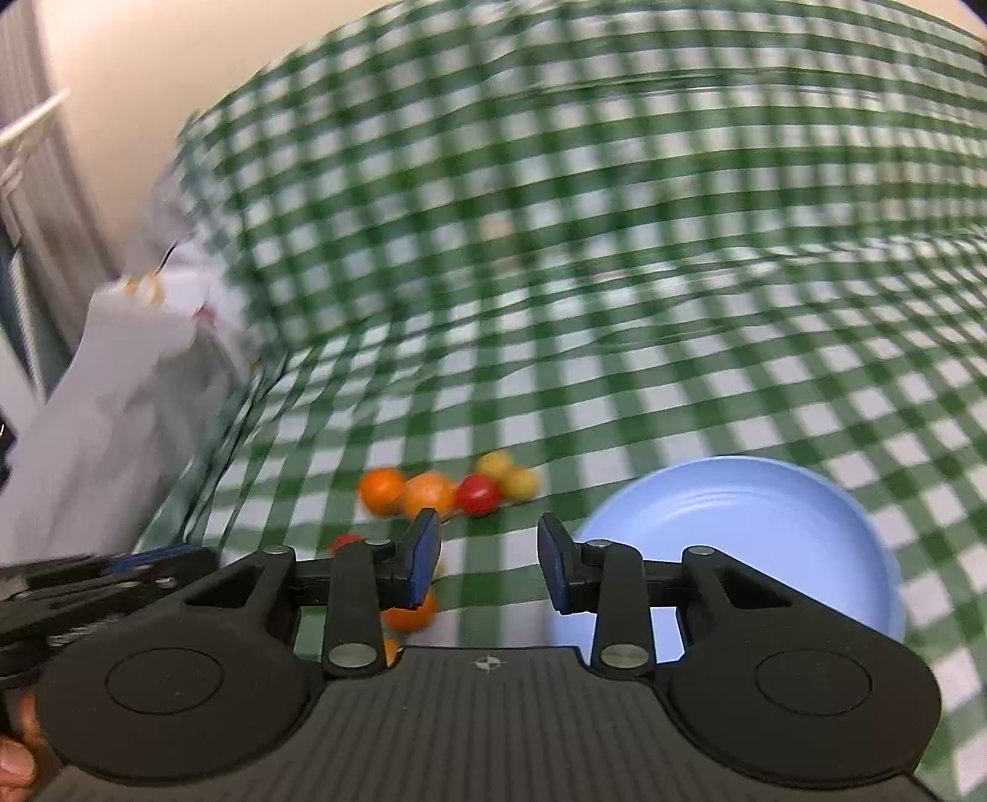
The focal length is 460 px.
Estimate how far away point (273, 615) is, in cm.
6.7
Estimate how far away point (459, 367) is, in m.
0.492
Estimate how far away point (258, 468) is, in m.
0.428
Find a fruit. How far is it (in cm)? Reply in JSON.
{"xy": [479, 493], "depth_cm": 34.1}
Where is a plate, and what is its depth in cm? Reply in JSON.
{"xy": [739, 531], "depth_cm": 27.0}
